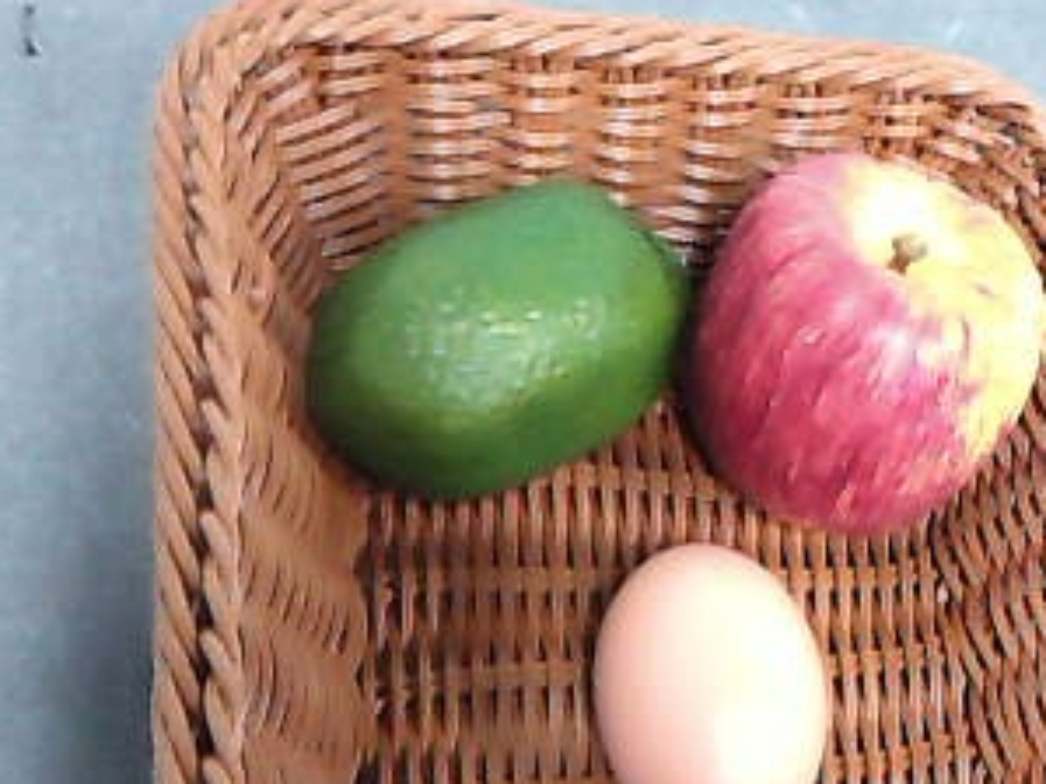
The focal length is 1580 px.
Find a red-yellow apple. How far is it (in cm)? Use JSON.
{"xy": [872, 309], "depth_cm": 30.0}
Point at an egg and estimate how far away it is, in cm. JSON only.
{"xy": [708, 659], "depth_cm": 29.4}
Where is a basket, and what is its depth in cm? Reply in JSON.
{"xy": [369, 652], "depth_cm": 31.2}
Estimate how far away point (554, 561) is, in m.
0.33
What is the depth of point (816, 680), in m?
0.30
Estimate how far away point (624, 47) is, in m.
0.34
